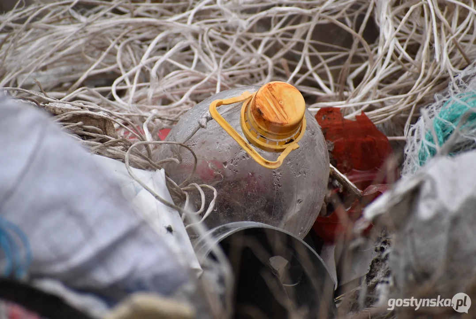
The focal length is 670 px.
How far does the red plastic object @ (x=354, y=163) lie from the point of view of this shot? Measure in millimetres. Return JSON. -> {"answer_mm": 761}
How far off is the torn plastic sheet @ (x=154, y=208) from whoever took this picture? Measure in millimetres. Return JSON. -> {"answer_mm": 560}
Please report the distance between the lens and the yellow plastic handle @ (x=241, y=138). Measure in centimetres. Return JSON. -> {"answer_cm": 59.7}
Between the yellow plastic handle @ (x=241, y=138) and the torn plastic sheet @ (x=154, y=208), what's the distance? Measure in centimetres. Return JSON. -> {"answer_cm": 10.1}
